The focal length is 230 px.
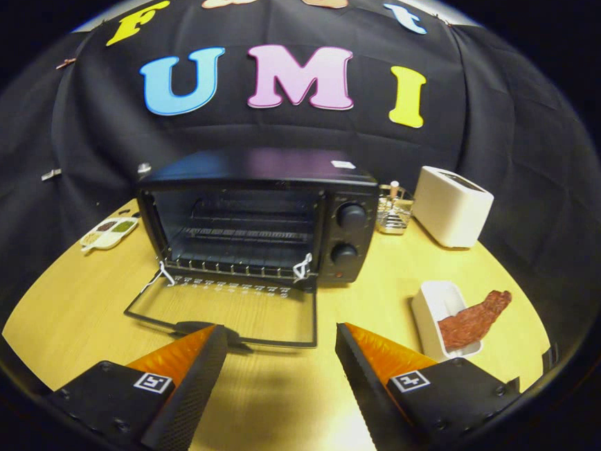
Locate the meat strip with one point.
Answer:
[475,318]

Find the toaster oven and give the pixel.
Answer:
[260,214]

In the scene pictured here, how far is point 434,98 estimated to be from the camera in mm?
670

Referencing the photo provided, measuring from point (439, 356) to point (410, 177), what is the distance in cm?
82.7

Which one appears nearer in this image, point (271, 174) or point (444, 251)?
point (271, 174)

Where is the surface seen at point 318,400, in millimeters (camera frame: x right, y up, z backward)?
(26, -212, -170)

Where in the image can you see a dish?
(435, 311)

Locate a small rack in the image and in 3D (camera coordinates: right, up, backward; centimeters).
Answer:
[393,210], at (22.2, 4.1, -50.8)

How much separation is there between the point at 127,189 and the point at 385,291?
0.94m

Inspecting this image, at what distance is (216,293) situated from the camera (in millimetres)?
320

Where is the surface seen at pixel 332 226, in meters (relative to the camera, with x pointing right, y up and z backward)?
(0.041, -0.001, -0.284)

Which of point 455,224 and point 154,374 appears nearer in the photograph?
point 154,374

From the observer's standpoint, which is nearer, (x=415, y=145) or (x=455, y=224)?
(x=455, y=224)

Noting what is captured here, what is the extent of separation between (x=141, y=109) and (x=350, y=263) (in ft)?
2.85

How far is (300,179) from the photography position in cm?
25.5

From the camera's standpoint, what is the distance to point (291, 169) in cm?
29.0

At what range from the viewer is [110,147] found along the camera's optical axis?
57.6 centimetres

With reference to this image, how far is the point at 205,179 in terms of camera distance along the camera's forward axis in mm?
254

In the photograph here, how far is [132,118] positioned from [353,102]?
79.3cm

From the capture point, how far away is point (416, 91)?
0.65 metres

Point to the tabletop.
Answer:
(274, 408)

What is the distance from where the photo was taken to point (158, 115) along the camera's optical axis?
1.950 ft

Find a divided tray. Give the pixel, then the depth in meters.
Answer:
(109, 232), 0.436 meters
